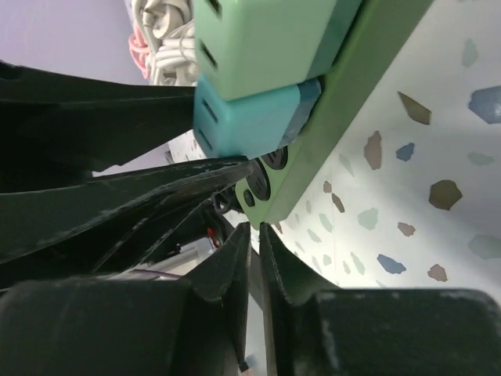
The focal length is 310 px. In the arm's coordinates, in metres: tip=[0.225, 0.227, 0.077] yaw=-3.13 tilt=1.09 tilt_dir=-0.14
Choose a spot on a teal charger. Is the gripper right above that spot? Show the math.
Teal charger: at (253, 125)
Going straight down, the gripper lands at: (361, 186)
Error right in the image ≈ -0.004 m
Error up in the image ≈ 0.054 m
Image right, in the arm's axes = (cos(yaw), sin(yaw)) = (cos(-3.13), sin(-3.13)) = (-1.000, -0.012)
Image up, in the arm's axes = (-sin(yaw), cos(yaw)) = (0.012, -1.000)
Move = error right * image right + error up * image up = -0.004 * (-1.000, -0.012) + 0.054 * (0.012, -1.000) = (0.005, -0.054) m
New position = tip + move = (0.225, 0.227) + (0.005, -0.054) = (0.230, 0.173) m
Distance to move = sqrt(0.005^2 + (-0.054)^2) = 0.054 m
Lined up (within 0.02 m)? 0.054 >= 0.02, so no
